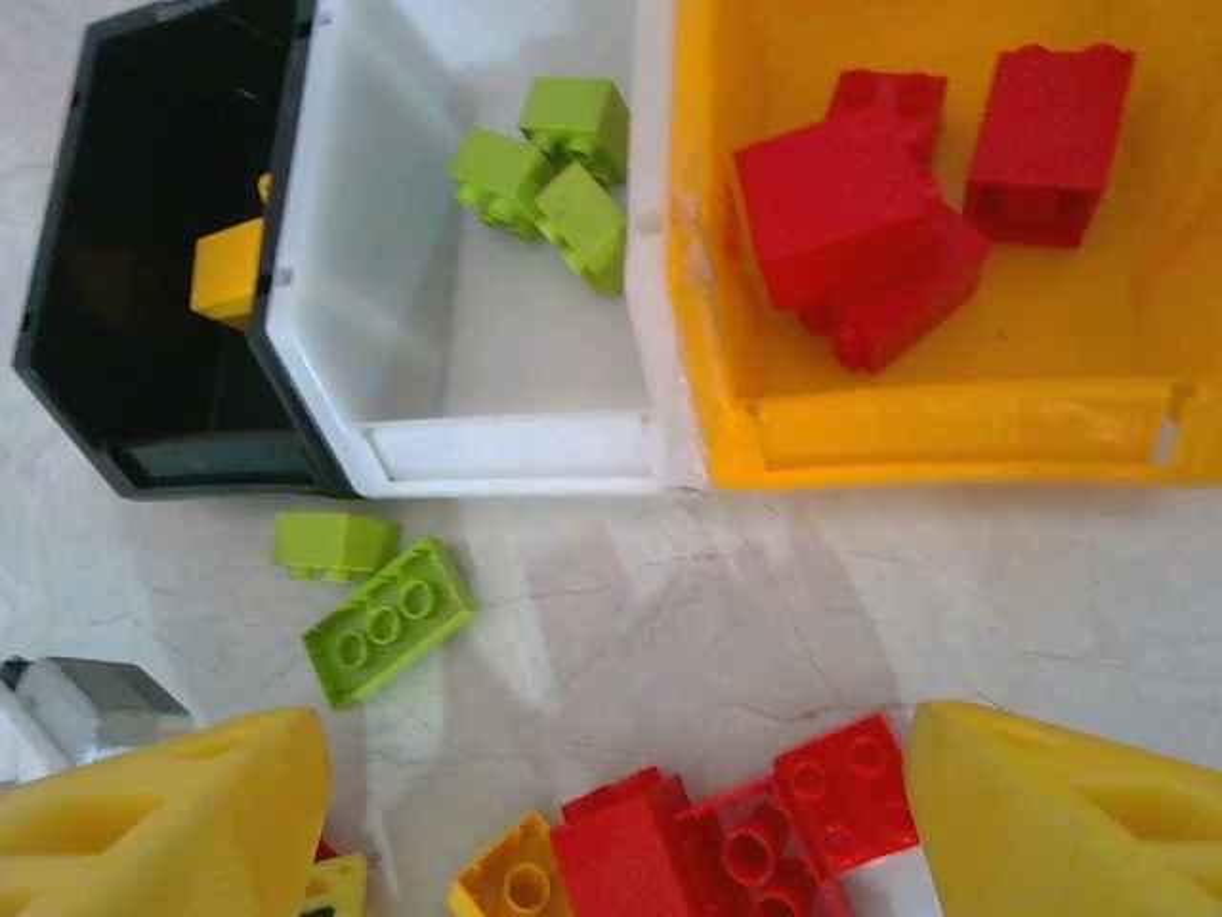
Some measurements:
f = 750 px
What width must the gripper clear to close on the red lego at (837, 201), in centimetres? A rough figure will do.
roughly 4 cm

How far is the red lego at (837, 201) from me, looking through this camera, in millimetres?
roughly 173 mm

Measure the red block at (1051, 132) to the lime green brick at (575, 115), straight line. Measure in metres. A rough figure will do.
roughly 0.14 m

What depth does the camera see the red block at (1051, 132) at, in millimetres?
roughly 189 mm

